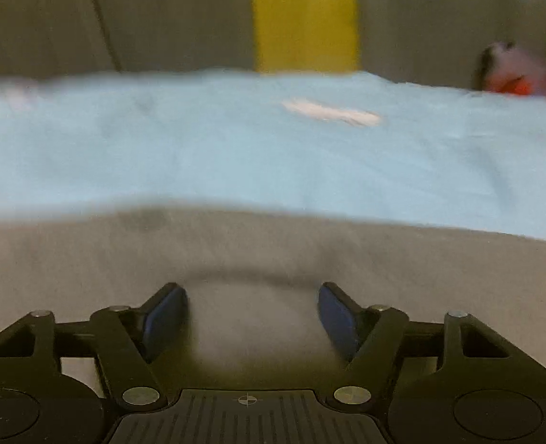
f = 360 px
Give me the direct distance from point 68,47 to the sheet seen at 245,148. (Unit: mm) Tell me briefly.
Close to 1088 mm.
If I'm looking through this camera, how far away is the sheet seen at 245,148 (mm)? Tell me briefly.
About 268 mm.
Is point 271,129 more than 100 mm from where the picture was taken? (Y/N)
Y
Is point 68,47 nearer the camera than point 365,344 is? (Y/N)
N
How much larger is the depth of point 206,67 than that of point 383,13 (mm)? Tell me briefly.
My estimate is 169 mm.
